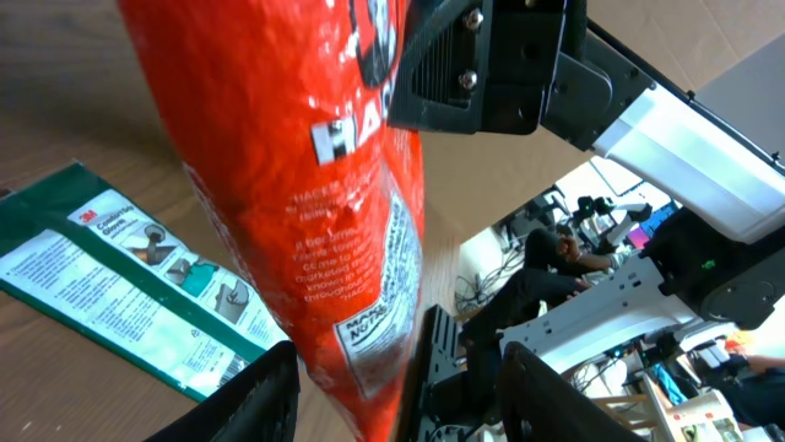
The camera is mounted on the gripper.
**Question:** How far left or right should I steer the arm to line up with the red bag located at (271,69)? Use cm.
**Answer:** I'd say 1.6 cm left.

